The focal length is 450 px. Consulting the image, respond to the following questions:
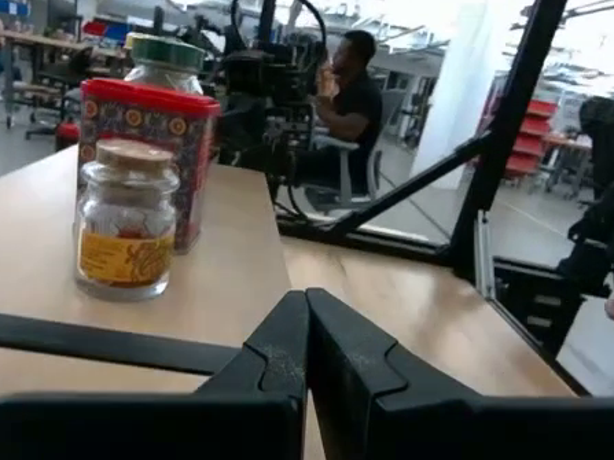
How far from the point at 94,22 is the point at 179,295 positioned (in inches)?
200.33

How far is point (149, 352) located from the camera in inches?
5.88

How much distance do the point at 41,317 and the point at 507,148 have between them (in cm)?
74.7

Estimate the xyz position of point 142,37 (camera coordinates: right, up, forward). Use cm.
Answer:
(-8.3, 9.7, 21.7)

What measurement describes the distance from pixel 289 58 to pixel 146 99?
1.433 feet

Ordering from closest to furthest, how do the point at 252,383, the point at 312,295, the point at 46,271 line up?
the point at 252,383
the point at 312,295
the point at 46,271

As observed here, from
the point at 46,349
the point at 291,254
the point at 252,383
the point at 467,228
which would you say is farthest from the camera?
the point at 467,228

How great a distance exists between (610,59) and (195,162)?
512.1 cm

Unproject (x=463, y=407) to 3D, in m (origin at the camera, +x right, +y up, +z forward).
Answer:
(0.014, -0.016, 0.040)

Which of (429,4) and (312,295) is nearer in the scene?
(312,295)

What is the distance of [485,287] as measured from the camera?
72.4cm

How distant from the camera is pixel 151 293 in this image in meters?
0.18

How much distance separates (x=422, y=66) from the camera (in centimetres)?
463.2

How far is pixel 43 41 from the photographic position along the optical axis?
171.18 inches

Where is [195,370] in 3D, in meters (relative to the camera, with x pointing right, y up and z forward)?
(-0.037, -0.047, 0.145)

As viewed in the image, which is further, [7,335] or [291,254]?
[291,254]

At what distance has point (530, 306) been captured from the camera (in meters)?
0.85

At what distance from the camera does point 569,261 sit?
874mm

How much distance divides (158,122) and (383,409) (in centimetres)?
14.5

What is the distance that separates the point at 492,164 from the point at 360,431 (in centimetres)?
76.3

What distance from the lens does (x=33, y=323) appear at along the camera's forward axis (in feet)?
0.49

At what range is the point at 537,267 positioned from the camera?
885 mm

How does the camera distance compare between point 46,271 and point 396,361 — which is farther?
point 46,271
